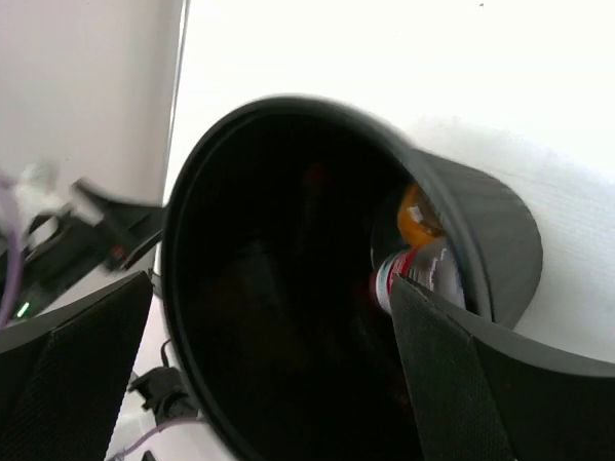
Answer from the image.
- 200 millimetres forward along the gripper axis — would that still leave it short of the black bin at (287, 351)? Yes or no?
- no
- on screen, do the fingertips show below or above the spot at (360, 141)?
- below
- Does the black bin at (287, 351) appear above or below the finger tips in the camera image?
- below
